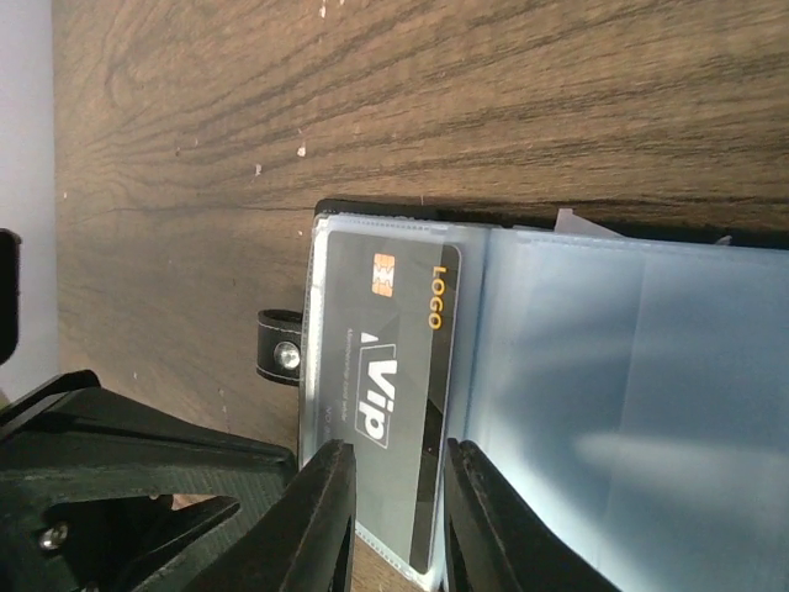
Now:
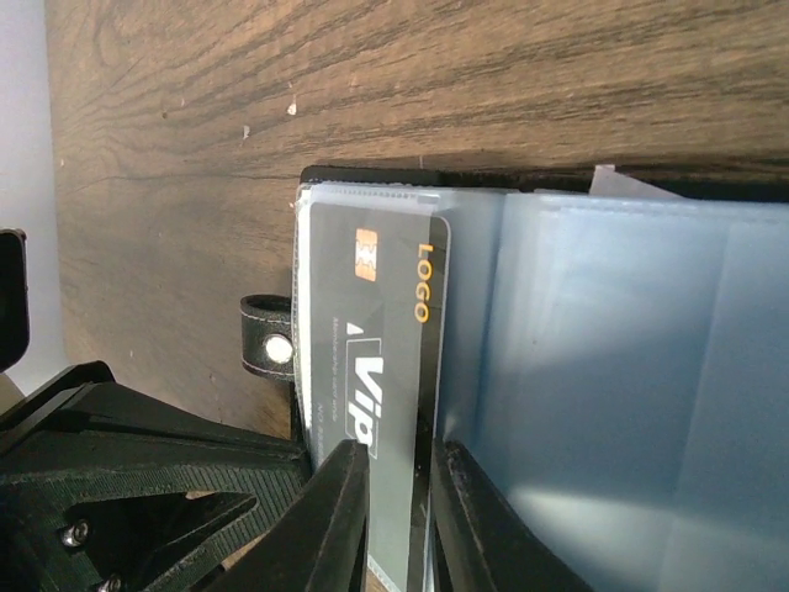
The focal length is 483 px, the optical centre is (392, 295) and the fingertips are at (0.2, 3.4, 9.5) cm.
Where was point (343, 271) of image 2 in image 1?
[359, 289]
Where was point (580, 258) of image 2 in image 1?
[543, 278]
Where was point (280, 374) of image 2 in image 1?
[292, 378]
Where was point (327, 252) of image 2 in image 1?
[344, 272]
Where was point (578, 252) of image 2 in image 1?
[542, 274]
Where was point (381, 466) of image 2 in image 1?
[391, 454]
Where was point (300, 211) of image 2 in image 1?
[316, 238]
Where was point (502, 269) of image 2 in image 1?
[487, 286]
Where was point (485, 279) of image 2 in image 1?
[477, 294]
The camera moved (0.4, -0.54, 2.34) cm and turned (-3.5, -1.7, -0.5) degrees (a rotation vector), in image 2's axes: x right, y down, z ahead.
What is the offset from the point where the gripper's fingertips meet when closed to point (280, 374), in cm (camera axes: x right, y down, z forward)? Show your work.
Same point in image 1: (292, 378)
Lens distortion: small
Corrected for the turn = (292, 378) rotated by (3.5, 1.7, 0.5) degrees = (307, 347)
Disparity in x = 307 - 280 = 27 px
Pixels from centre = 307 - 392 = -85 px
Depth = (focal length × move right - pixels from centre × move ahead) / disparity = (483 × 0.4 - (-85) × 2.34) / 27 = (193.2 - (-198.9)) / 27 = 392.1 / 27 = 14.5 cm
Right of the camera = (x - centre x) × depth / focal length = (280 - 392) × 14.5 / 483 = -3.4 cm
Down from the camera = (y - centre y) × depth / focal length = (374 - 295) × 14.5 / 483 = 2.4 cm
Offset = (right, down, depth) - fingertips = (-3.4, 2.4, 14.5) - (0.2, 3.4, 9.5) = (-3.6, -1.0, 5.0) cm
Between the fingers? no
